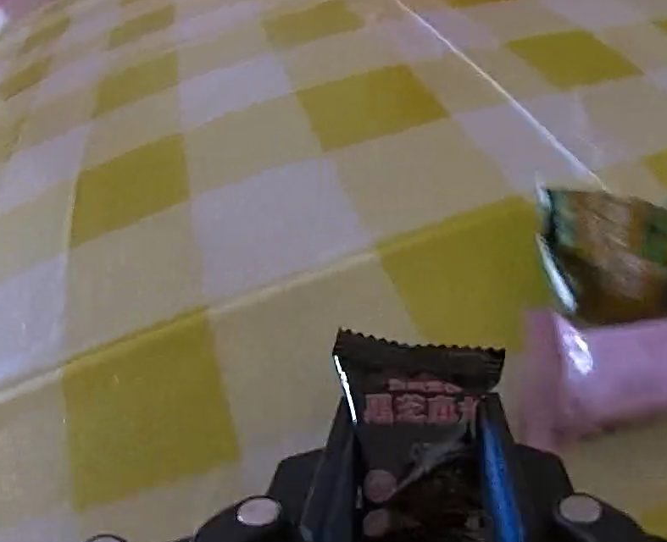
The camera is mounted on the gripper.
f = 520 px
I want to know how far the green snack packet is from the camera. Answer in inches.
approximately 4.9 inches
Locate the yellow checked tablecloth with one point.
(170, 237)
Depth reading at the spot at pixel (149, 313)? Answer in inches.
approximately 6.7 inches
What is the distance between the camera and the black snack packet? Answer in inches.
approximately 4.3 inches
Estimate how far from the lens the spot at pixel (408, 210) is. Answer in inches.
approximately 7.1 inches
